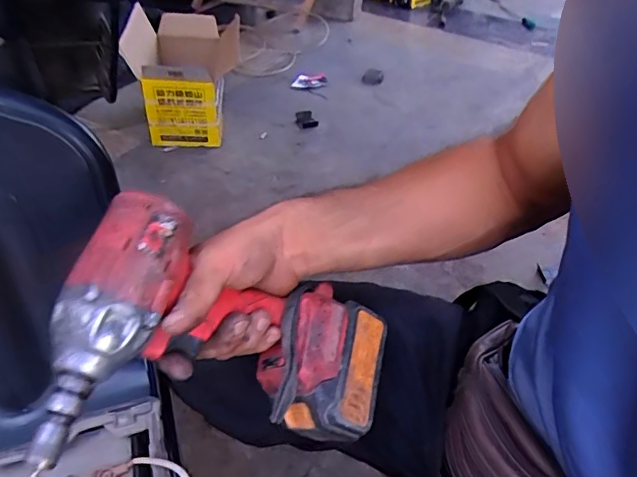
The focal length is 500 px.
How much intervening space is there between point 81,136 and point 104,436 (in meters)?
0.29

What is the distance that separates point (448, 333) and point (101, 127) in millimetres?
1317

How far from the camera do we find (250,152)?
4.909 feet

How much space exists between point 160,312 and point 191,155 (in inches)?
47.30

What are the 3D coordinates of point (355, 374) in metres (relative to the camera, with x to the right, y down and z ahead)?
(0.032, 0.115, 0.420)

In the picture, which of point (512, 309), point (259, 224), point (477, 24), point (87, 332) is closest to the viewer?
point (87, 332)

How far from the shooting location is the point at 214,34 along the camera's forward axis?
1696 mm

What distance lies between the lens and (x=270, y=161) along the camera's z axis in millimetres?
1500

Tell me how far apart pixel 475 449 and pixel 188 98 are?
1.27m

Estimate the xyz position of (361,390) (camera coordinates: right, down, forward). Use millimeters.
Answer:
(37, 129, 420)

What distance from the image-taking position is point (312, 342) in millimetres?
407

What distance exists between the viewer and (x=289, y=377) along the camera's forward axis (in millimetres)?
387

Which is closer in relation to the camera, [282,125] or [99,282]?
[99,282]

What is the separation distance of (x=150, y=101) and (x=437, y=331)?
44.89 inches

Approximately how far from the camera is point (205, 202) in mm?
1319

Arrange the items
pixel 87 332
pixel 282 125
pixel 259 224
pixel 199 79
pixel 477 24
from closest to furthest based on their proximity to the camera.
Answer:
pixel 87 332 → pixel 259 224 → pixel 199 79 → pixel 282 125 → pixel 477 24

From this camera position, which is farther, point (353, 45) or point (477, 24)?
point (477, 24)

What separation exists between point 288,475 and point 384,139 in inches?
44.72

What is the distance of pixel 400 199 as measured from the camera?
43.1cm

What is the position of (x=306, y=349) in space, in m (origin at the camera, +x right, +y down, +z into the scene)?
(-0.009, 0.089, 0.398)

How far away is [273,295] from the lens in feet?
1.37

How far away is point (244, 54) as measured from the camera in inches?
78.80

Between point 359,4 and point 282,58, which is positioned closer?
point 282,58
